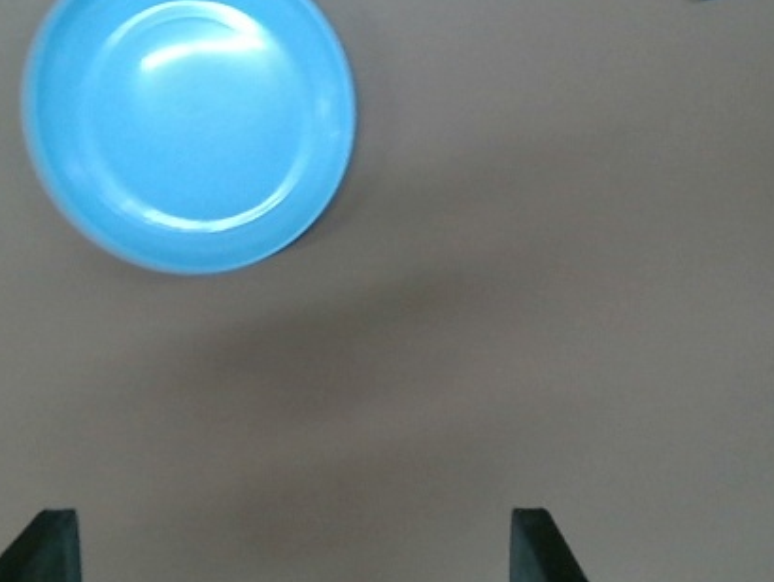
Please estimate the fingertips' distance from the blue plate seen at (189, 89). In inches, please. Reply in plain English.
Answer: The gap from the gripper tips to the blue plate is around 13.6 inches.
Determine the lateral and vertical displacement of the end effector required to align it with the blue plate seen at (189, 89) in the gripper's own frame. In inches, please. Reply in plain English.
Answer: In the gripper's own frame, pointing the fingers straight at the blue plate seen at (189, 89) calls for a shift of 3.4 inches to the left and 5.3 inches up.
